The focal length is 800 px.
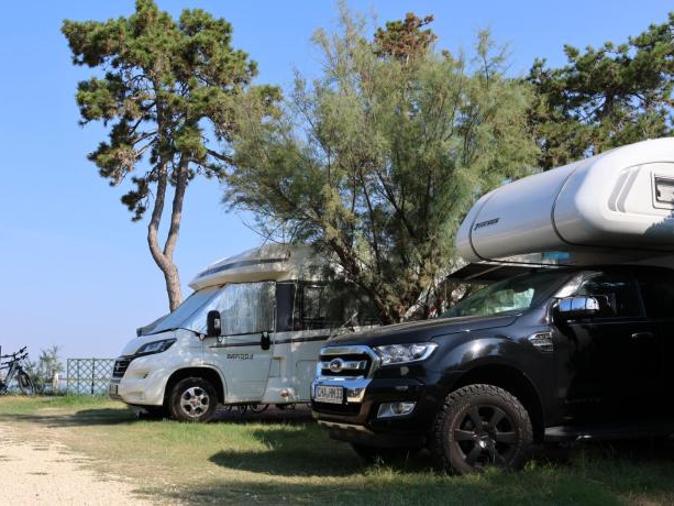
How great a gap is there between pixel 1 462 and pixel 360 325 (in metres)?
5.66

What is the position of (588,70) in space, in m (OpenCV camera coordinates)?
(7.32, -5.29, 23.38)

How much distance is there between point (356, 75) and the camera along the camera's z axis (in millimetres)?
11960

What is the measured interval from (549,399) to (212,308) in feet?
21.8

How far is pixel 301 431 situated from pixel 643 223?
5453mm

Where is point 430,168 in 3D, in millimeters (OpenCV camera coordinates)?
(1325, -1192, 11402)

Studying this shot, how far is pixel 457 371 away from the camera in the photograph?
6465 millimetres

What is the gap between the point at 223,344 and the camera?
39.9ft

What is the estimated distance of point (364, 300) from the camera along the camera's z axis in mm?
12131

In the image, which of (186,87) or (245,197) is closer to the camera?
(245,197)

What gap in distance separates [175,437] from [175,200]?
15041 mm

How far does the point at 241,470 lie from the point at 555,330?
3.20 m

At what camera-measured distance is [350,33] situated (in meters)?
12.0

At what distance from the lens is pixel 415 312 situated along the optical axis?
1183cm

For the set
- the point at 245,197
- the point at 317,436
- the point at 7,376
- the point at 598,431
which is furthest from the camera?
the point at 7,376

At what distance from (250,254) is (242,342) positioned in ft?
4.63

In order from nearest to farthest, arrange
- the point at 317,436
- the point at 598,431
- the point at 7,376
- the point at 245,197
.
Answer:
the point at 598,431, the point at 317,436, the point at 245,197, the point at 7,376

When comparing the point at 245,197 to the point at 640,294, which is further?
the point at 245,197

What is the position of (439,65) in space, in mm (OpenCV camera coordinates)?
(1474, -2702, 11597)

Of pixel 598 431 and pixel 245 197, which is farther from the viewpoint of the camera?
pixel 245 197

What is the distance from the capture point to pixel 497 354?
658 centimetres

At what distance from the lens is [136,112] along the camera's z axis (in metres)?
24.0

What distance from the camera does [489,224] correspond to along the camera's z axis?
8.44 metres
